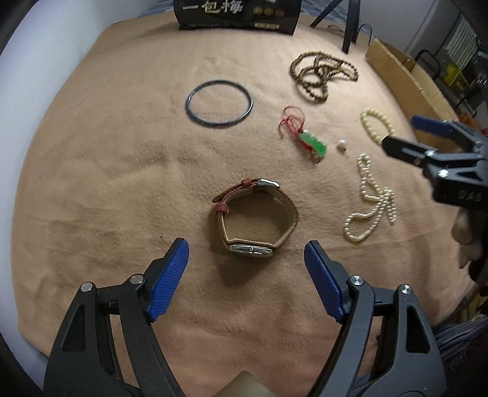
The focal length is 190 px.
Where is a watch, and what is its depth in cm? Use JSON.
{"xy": [251, 185], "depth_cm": 13.7}
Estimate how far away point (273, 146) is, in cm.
16.8
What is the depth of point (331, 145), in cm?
17.3
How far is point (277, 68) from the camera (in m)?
0.211
